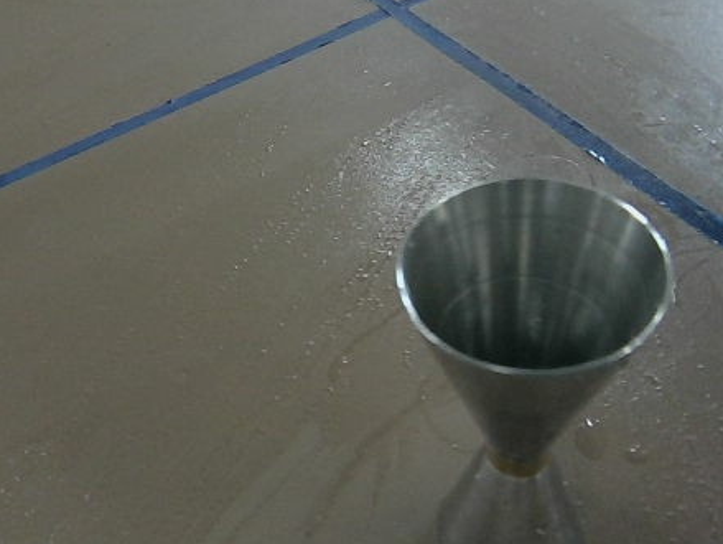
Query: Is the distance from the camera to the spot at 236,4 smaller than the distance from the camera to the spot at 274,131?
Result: No
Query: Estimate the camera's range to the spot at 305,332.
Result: About 28.2 cm
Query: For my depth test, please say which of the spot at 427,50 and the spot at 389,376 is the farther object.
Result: The spot at 427,50
